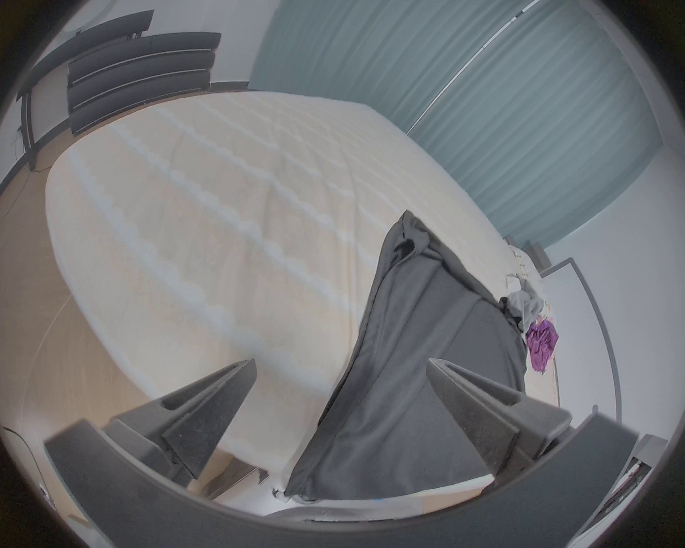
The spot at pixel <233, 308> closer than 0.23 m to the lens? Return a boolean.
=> True
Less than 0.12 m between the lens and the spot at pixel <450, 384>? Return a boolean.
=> True
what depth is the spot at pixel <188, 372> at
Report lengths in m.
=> 0.096 m
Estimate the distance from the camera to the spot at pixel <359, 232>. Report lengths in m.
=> 0.246 m
